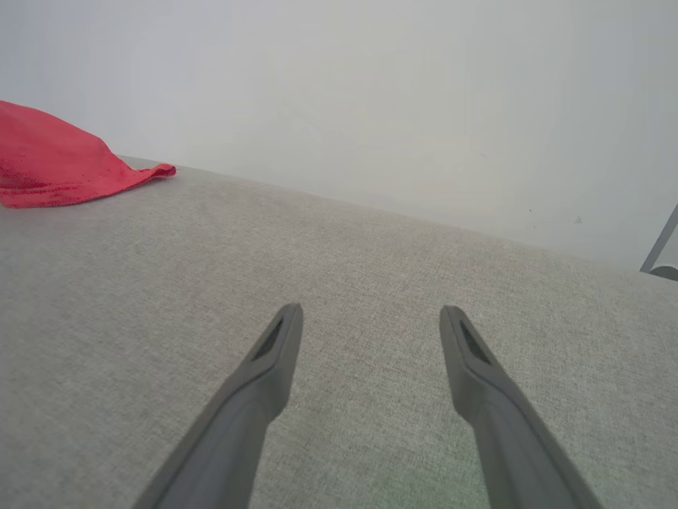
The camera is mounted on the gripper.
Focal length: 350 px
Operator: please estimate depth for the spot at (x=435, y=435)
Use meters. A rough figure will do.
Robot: 0.13 meters
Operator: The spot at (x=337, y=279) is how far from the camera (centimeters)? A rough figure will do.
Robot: 21 centimeters
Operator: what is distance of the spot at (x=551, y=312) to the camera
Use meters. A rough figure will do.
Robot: 0.19 meters
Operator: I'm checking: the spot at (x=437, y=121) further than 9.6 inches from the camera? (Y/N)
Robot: Y
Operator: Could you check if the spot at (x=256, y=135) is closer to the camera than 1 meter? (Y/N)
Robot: Y
